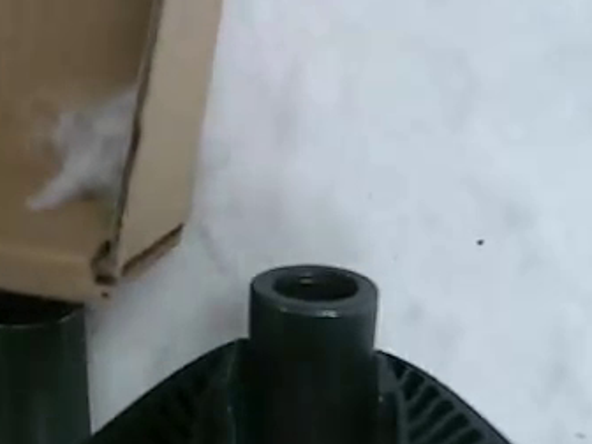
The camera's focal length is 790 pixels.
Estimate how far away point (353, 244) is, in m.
0.127
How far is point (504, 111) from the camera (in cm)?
12.1
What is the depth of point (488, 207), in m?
0.124
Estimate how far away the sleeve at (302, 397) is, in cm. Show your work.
Physical span ≈ 2.1 cm
Edge pixels: (246, 401), (387, 391)
Span in the image = √((387 - 246)² + (401 - 391)²) = 141 px
Distance from the camera = focal length · physical span / span in the image = 790 · 2.1 / 141 = 11.8 cm
